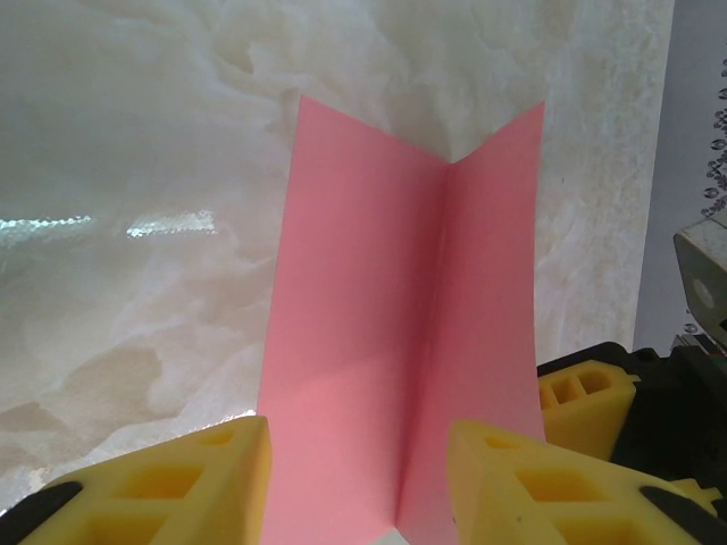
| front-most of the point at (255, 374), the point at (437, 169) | The point at (255, 374) |
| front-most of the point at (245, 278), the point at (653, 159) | The point at (245, 278) |
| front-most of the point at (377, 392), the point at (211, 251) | The point at (211, 251) |
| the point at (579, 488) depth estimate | 6.9 centimeters |
